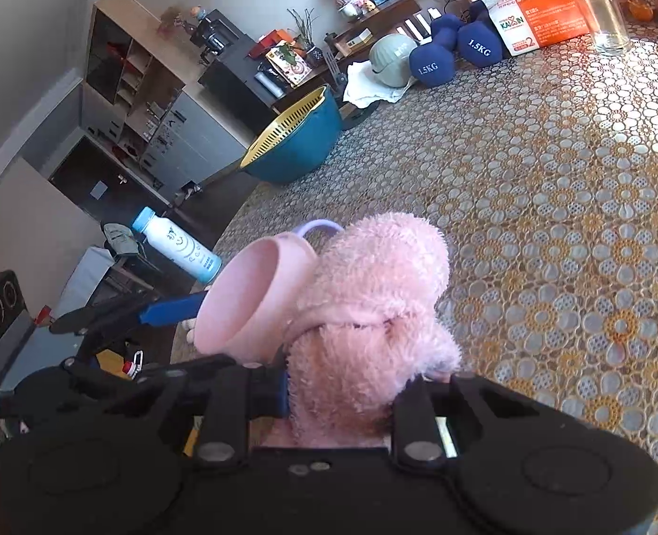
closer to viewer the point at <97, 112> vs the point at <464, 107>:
the point at <464, 107>
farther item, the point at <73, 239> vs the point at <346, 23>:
the point at <73, 239>
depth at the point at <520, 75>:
0.31m
